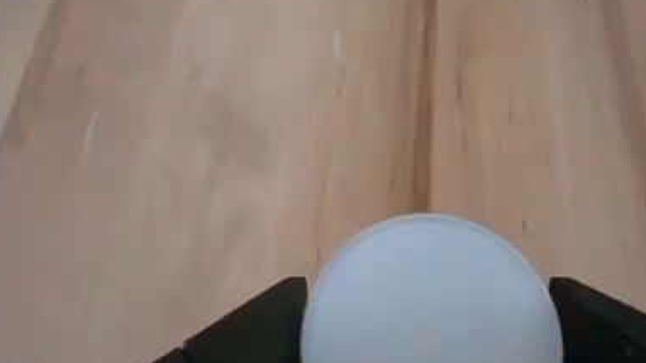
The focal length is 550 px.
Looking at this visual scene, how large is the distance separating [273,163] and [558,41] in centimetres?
11.4

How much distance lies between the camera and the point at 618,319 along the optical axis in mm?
79

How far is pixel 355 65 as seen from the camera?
19.5 centimetres

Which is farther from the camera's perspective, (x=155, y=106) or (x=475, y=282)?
(x=155, y=106)

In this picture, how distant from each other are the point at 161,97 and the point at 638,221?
0.16 meters

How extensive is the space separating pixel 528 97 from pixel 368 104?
0.06 m

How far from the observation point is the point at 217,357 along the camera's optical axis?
7.2 centimetres

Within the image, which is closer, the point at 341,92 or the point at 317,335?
the point at 317,335

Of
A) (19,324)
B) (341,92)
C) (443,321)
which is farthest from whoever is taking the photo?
(341,92)

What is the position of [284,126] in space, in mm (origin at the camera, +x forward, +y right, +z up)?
(186, -12, 18)

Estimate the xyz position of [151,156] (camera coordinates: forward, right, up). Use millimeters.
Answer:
(182, -54, 8)

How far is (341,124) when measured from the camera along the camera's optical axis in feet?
0.61

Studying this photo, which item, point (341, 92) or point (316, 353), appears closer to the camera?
point (316, 353)

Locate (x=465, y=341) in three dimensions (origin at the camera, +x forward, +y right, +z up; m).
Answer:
(0.086, 0.023, -0.026)

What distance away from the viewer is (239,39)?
201mm

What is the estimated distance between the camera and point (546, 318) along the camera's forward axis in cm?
8.7

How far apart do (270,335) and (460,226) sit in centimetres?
3.7

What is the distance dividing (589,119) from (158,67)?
150 mm

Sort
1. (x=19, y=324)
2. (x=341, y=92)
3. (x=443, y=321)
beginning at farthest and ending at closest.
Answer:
(x=341, y=92) → (x=19, y=324) → (x=443, y=321)

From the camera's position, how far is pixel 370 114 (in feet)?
0.61

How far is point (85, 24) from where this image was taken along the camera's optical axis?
0.676 feet

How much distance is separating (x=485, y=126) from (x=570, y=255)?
5.1 centimetres

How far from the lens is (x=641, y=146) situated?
0.583ft
